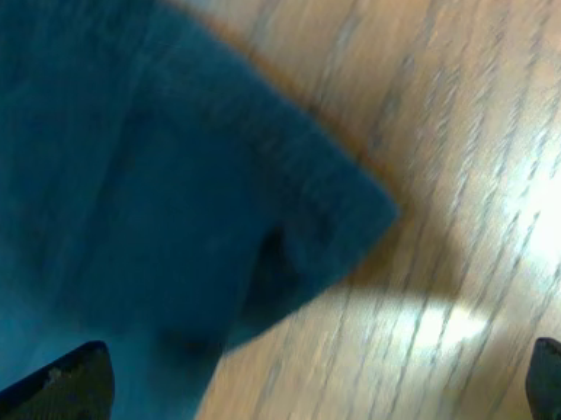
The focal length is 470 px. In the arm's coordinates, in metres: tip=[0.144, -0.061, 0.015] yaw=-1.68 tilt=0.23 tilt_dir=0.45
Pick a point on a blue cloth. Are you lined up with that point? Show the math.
Blue cloth: at (109, 199)
Where the gripper would land: (331, 311)
Error right in the picture ≈ -0.058 m
Error up in the picture ≈ 0.029 m
Picture right, in the arm's axes = (cos(yaw), sin(yaw)) = (cos(-1.68), sin(-1.68)) = (-0.109, -0.994)
Picture up, in the arm's axes = (-sin(yaw), cos(yaw)) = (0.994, -0.109)
Move = error right · picture right + error up · picture up = -0.058 · (-0.109, -0.994) + 0.029 · (0.994, -0.109) = (0.035, 0.054) m
Goal = tip + move = (0.144, -0.061) + (0.035, 0.054) = (0.179, -0.007) m
Length of the move = √(0.035² + 0.054²) = 0.064 m
Lined up (within 0.02 m)? 0.064 ≥ 0.02, so no
